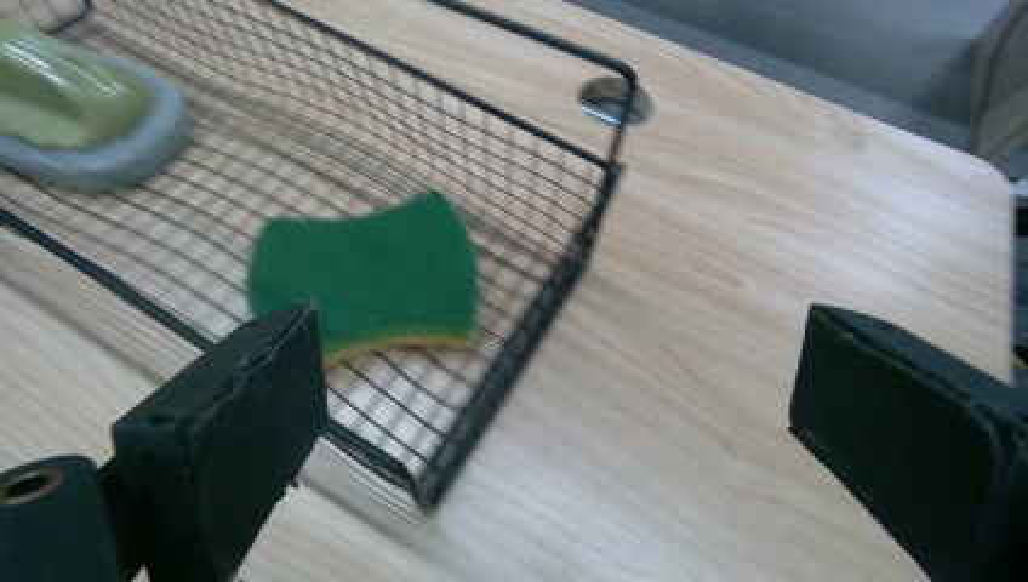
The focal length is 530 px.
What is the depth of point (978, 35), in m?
1.521
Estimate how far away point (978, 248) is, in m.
0.304
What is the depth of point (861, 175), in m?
0.328
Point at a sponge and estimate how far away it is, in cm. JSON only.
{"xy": [364, 277], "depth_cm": 23.2}
